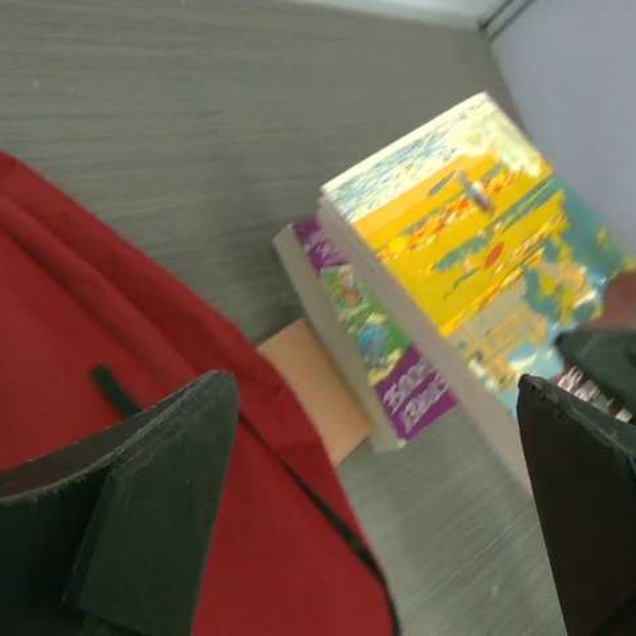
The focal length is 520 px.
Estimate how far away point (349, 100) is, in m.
0.531
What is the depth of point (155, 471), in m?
0.093
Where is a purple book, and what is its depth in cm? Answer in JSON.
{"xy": [412, 394], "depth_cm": 43.6}
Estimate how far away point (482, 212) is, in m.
0.285
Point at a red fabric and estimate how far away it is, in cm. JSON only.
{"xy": [62, 298], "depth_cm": 28.2}
